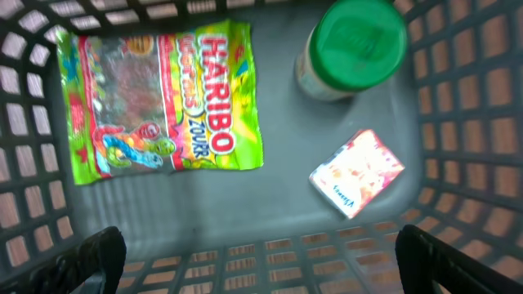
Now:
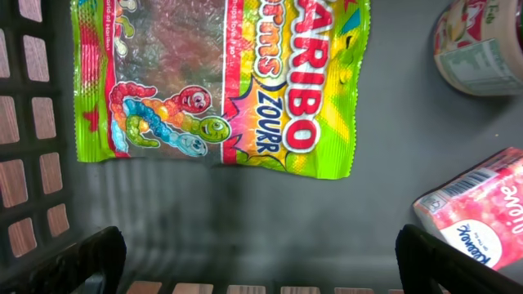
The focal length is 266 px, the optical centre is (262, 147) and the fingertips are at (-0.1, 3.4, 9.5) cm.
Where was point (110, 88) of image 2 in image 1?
[93, 131]
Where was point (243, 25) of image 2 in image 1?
[171, 81]
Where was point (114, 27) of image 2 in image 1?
[92, 93]
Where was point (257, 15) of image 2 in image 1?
[179, 74]
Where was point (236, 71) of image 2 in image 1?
[172, 109]
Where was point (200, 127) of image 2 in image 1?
[155, 147]
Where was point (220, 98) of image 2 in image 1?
[165, 126]
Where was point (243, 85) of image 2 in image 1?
[178, 117]
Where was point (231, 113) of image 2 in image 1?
[173, 135]
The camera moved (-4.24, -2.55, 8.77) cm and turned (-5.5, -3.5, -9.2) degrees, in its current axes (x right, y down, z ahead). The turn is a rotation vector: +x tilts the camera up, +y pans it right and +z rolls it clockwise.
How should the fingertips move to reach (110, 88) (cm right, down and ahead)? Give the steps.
In image 1: (93, 131)
Lens distortion: small
Corrected for the turn = (93, 131) rotated by (5.5, 3.5, 9.2) degrees = (119, 81)
Parallax in x = 119 − 110 = 9 px, too small to triangulate
Estimated depth ≈ 15.9 cm
Right of the camera = (x − centre x) × depth / focal length = (110 − 262) × 15.9 / 266 = -9.1 cm
Down from the camera = (y − centre y) × depth / focal length = (88 − 147) × 15.9 / 266 = -3.5 cm
From the fingertips = (right, down, depth) − fingertips = (-9.1, -3.5, 15.9) − (-0.1, 3.4, 9.5) = (-9.0, -6.9, 6.4) cm
If I closed now, would that point be between the fingertips? no
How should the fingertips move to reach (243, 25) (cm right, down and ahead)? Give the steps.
In image 1: (171, 81)
Lens distortion: small
Corrected for the turn = (171, 81) rotated by (5.5, 3.5, 9.2) degrees = (200, 42)
Parallax in x = 200 − 243 = -43 px
Pixels from centre = 200 − 262 = -62 px
Depth = (focal length × move right − pixels from centre × move ahead) / parallax = (266 × (-4.24) − (-62) × 8.77) / (-43) = (-1127.84 − (-543.74)) / (-43) = -584.1 / (-43) = 13.6 cm
Right of the camera = (x − centre x) × depth / focal length = (243 − 262) × 13.6 / 266 = -1.0 cm
Down from the camera = (y − centre y) × depth / focal length = (25 − 147) × 13.6 / 266 = -6.2 cm
From the fingertips = (right, down, depth) − fingertips = (-1.0, -6.2, 13.6) − (-0.1, 3.4, 9.5) = (-0.9, -9.6, 4.1) cm
If I closed now, would that point be between the fingertips? no
